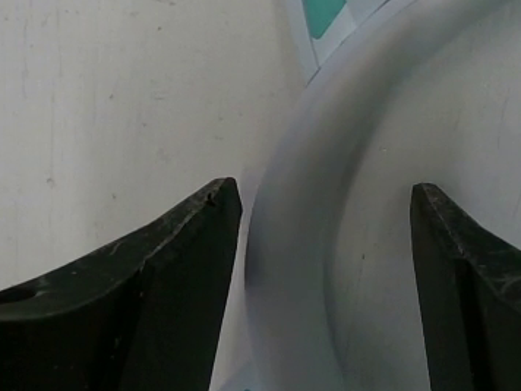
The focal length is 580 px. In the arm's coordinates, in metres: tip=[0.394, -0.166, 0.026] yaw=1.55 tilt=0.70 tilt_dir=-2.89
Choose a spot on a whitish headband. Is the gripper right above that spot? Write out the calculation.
Whitish headband: at (325, 68)
Where the gripper would land: (322, 196)
Gap right in the image ~ 0.006 m
Gap up in the image ~ 0.035 m
Image right, in the arm's axes = (cos(yaw), sin(yaw)) = (cos(1.55), sin(1.55)) = (0.021, 1.000)
Image up, in the arm's axes = (-sin(yaw), cos(yaw)) = (-1.000, 0.021)
Move = gap right * image right + gap up * image up = 0.006 * (0.021, 1.000) + 0.035 * (-1.000, 0.021) = (-0.035, 0.007) m
Target = tip + move = (0.394, -0.166) + (-0.035, 0.007) = (0.359, -0.159) m
Distance to move = sqrt((-0.035)**2 + 0.007**2) = 0.036 m
Lined up (within 0.02 m)? 0.036 >= 0.02, so no
